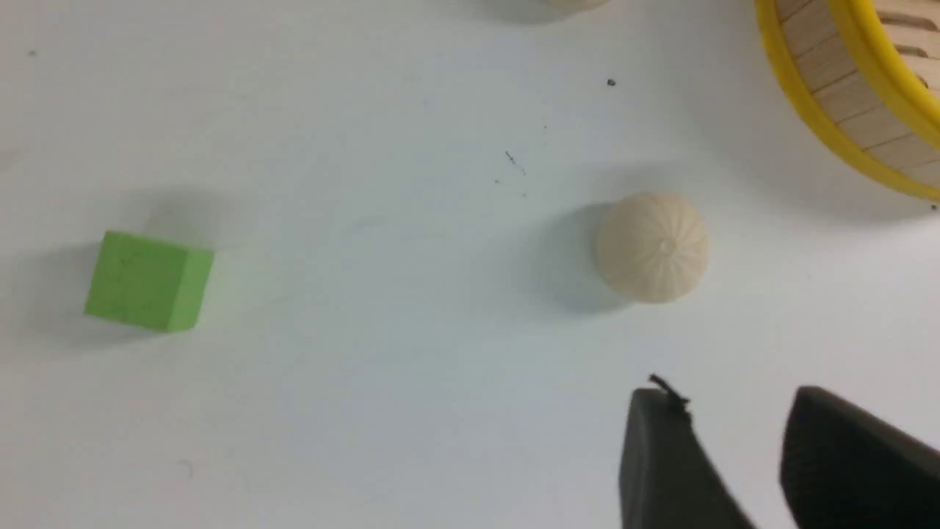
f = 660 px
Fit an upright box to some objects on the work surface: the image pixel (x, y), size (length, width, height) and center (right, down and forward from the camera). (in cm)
green cube: [139, 281], [3.7, 3.6, 3.6], [-13.7, 0.8, 29.3] cm
beige round object: [651, 247], [4.8, 4.7, 3.9], [8.2, -0.7, 30.8] cm

